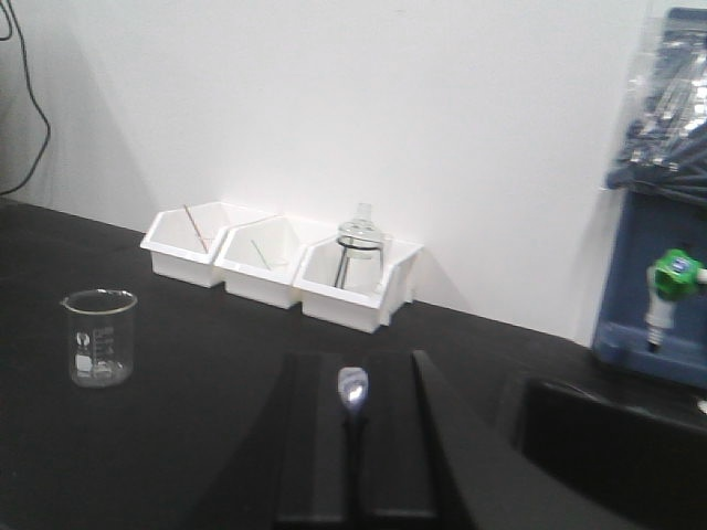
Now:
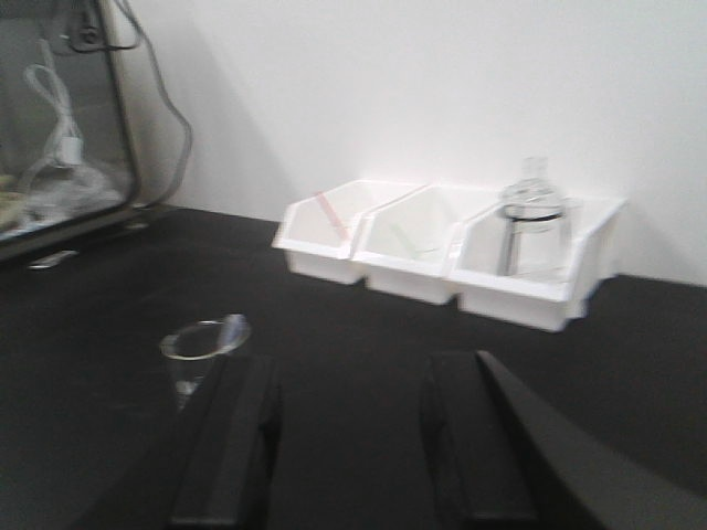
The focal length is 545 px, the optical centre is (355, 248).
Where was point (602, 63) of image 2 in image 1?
[419, 145]
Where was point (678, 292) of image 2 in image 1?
[452, 314]
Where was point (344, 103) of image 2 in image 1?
[217, 134]
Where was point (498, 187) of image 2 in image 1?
[335, 223]
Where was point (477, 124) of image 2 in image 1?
[327, 172]
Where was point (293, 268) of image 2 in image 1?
[153, 269]
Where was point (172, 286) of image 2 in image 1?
[28, 272]
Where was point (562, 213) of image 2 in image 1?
[381, 247]
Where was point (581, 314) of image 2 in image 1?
[387, 323]
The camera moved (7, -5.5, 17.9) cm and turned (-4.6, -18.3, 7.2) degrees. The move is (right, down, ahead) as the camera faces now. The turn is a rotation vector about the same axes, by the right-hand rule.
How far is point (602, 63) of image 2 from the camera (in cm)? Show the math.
In image 1: (419, 145)
Lens distortion: small
With the camera's turn undone = (419, 145) rotated by (4.6, 18.3, -7.2) degrees = (593, 67)
Disparity in x = 593 − 602 = -9 px, too small to triangulate
Estimated depth ≈ 73.2 cm
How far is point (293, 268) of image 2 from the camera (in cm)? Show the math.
In image 1: (153, 269)
Lens distortion: small
With the camera's turn undone = (153, 269) rotated by (4.6, 18.3, -7.2) degrees = (337, 238)
Disparity in x = 337 − 293 = 44 px
Pixels from centre = 337 − 355 = -18 px
Depth = (focal length × move right − pixels from centre × move ahead) ÷ disparity = (545 × 7 − (-18) × 17.9) ÷ 44 = (3815 − (-322.2)) ÷ 44 = 4137.2 ÷ 44 = 94.0 cm
